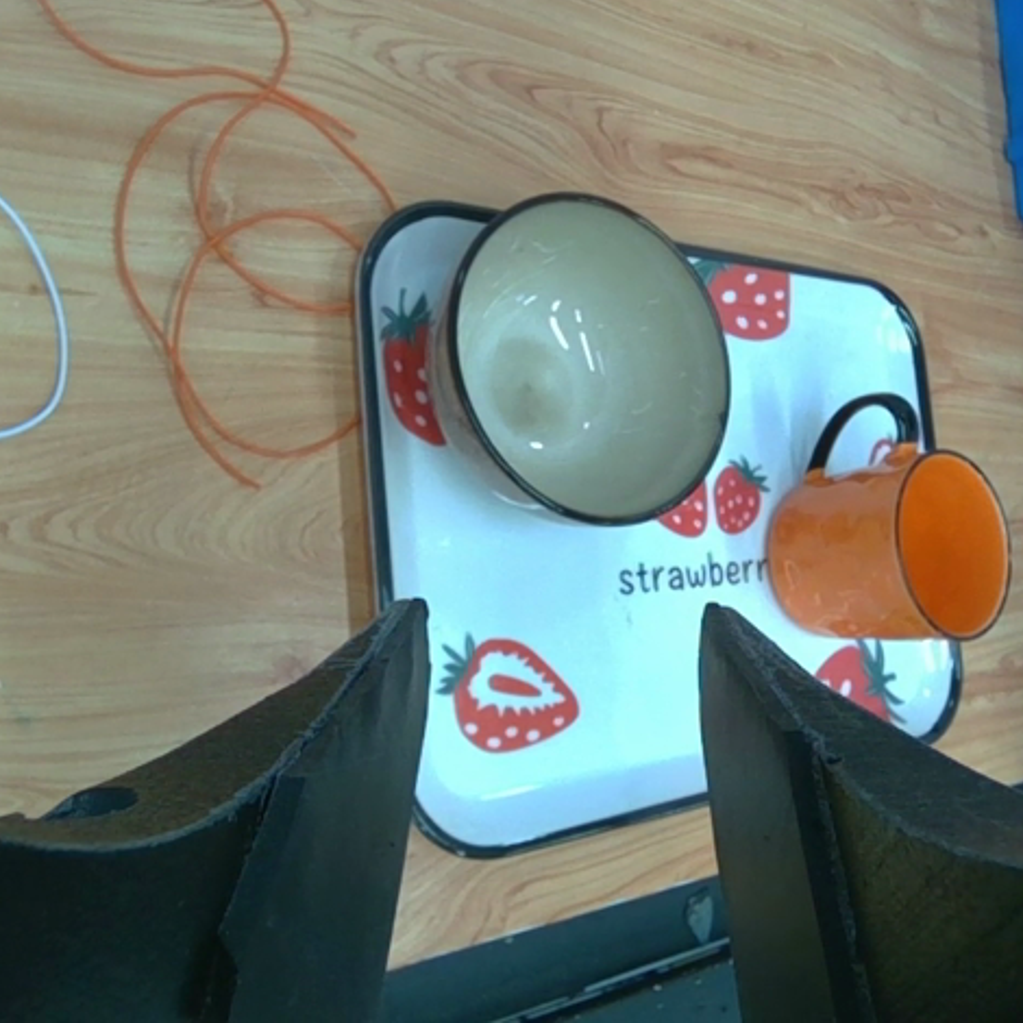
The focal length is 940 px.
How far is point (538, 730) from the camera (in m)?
0.399
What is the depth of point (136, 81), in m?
0.342
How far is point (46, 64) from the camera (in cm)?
32.7
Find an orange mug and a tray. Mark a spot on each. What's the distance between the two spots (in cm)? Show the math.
Orange mug: at (886, 534), depth ≈ 41.8 cm
Tray: at (564, 749), depth ≈ 40.6 cm
Offset in the image plane ≈ 17.1 cm
Depth offset = 41.8 − 40.6 = 1.2 cm
Straight-line distance = √(offset in the image plane² + depth offset²) = √(17.1² + 1.2²) = 17.1 cm
